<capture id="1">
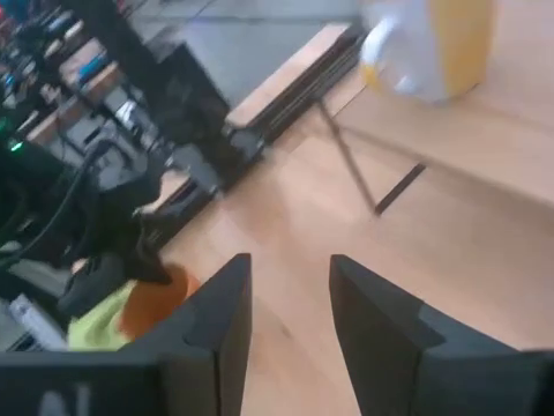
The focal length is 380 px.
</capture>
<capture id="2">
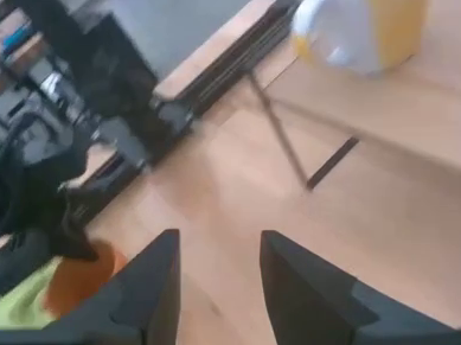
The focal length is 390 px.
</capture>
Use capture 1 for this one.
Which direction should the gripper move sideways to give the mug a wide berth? left
